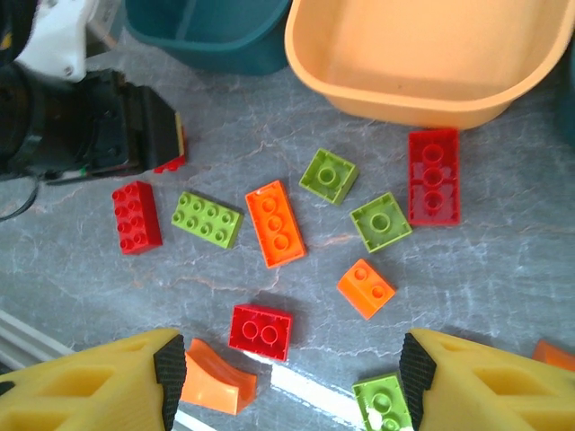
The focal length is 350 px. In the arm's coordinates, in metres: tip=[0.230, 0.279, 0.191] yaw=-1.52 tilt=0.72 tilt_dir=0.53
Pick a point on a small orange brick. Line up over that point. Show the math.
Small orange brick: pixel (366, 288)
Going straight down, the gripper lands at: (376, 302)
Error right in the picture ≈ -0.007 m
Error up in the picture ≈ 0.009 m
Picture right, in the arm's axes = (cos(yaw), sin(yaw)) = (cos(-1.52), sin(-1.52)) = (0.051, -0.999)
Picture up, in the arm's axes = (-sin(yaw), cos(yaw)) = (0.999, 0.051)
Move = error right × picture right + error up × picture up = -0.007 × (0.051, -0.999) + 0.009 × (0.999, 0.051) = (0.009, 0.007) m
Goal = tip + move = (0.230, 0.279) + (0.009, 0.007) = (0.239, 0.286) m
Length of the move = √(0.009² + 0.007²) = 0.011 m
Lined up to begin with (within 0.02 m)? 0.011 < 0.02, so yes
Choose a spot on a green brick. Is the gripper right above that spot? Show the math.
Green brick: pixel (385, 404)
Going straight down, the gripper lands at: (376, 302)
Error right in the picture ≈ -0.001 m
Error up in the picture ≈ -0.069 m
Picture right, in the arm's axes = (cos(yaw), sin(yaw)) = (cos(-1.52), sin(-1.52)) = (0.051, -0.999)
Picture up, in the arm's axes = (-sin(yaw), cos(yaw)) = (0.999, 0.051)
Move = error right × picture right + error up × picture up = -0.001 × (0.051, -0.999) + (-0.069) × (0.999, 0.051) = (-0.069, -0.003) m
Goal = tip + move = (0.230, 0.279) + (-0.069, -0.003) = (0.161, 0.276) m
Length of the move = √((-0.069)² + (-0.003)²) = 0.069 m
Lined up (within 0.02 m)? 0.069 ≥ 0.02, so no
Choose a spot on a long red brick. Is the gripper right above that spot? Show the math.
Long red brick: pixel (434, 176)
Going straight down, the gripper lands at: (376, 302)
Error right in the picture ≈ 0.039 m
Error up in the picture ≈ 0.083 m
Picture right, in the arm's axes = (cos(yaw), sin(yaw)) = (cos(-1.52), sin(-1.52)) = (0.051, -0.999)
Picture up, in the arm's axes = (-sin(yaw), cos(yaw)) = (0.999, 0.051)
Move = error right × picture right + error up × picture up = 0.039 × (0.051, -0.999) + 0.083 × (0.999, 0.051) = (0.085, -0.035) m
Goal = tip + move = (0.230, 0.279) + (0.085, -0.035) = (0.315, 0.244) m
Length of the move = √(0.085² + (-0.035)²) = 0.092 m
Lined up (within 0.02 m)? 0.092 ≥ 0.02, so no
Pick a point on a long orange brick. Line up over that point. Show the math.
Long orange brick: pixel (276, 224)
Going straight down, the gripper lands at: (376, 302)
Error right in the picture ≈ -0.080 m
Error up in the picture ≈ 0.058 m
Picture right, in the arm's axes = (cos(yaw), sin(yaw)) = (cos(-1.52), sin(-1.52)) = (0.051, -0.999)
Picture up, in the arm's axes = (-sin(yaw), cos(yaw)) = (0.999, 0.051)
Move = error right × picture right + error up × picture up = -0.080 × (0.051, -0.999) + 0.058 × (0.999, 0.051) = (0.054, 0.083) m
Goal = tip + move = (0.230, 0.279) + (0.054, 0.083) = (0.284, 0.362) m
Length of the move = √(0.054² + 0.083²) = 0.099 m
Lined up to begin with (within 0.02 m)? 0.099 ≥ 0.02, so no
